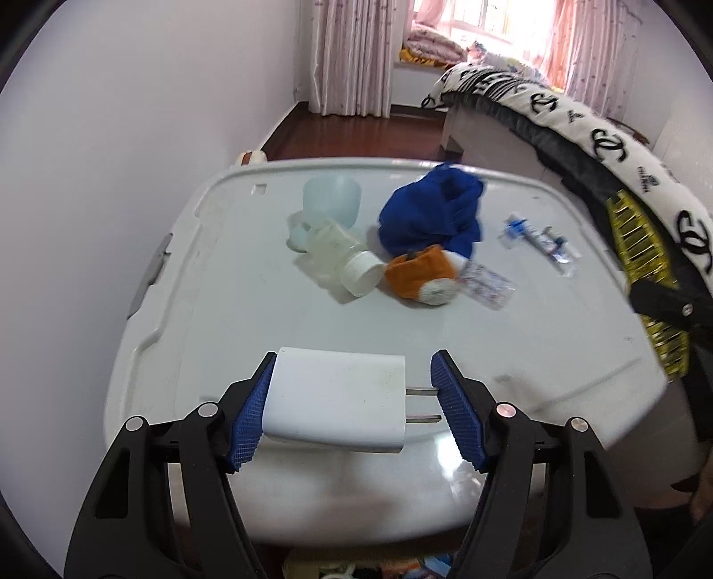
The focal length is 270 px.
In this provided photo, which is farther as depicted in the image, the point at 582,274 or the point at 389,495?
the point at 582,274

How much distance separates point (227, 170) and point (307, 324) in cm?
30.6

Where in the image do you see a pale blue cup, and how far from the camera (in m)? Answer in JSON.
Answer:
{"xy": [332, 198], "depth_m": 0.261}

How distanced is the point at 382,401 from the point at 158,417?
7.14 inches

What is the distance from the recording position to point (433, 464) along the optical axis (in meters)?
0.15

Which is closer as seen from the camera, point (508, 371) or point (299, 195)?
point (508, 371)

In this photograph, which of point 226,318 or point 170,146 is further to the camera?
point 170,146

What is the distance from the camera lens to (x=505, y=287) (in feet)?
0.77

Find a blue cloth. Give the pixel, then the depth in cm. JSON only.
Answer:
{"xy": [437, 214], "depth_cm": 24.0}

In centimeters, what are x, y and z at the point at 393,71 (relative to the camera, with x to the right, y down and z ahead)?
(24.2, -160.4, 153.1)

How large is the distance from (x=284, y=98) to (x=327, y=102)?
451 mm

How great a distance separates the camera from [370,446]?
0.09 metres

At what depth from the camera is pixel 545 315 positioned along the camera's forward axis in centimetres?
24.0

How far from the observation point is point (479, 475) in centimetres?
14.3

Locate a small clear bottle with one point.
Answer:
[486,283]

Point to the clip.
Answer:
(642, 267)

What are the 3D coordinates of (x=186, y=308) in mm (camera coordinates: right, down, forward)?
(-162, 17, 218)

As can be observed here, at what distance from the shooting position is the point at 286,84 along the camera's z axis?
4.229ft

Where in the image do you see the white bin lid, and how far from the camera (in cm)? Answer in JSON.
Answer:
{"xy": [223, 290], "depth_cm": 23.4}

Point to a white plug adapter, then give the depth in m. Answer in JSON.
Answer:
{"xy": [334, 401], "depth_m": 0.095}

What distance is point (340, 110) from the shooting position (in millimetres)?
1683

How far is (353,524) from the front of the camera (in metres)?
0.12

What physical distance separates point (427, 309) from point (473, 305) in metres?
0.05
